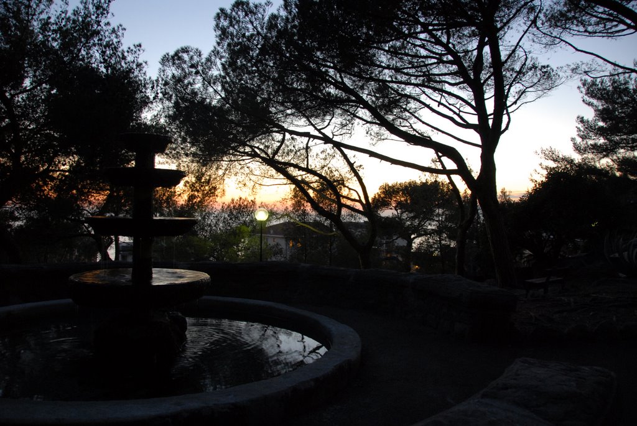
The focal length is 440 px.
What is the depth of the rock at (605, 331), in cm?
444.1
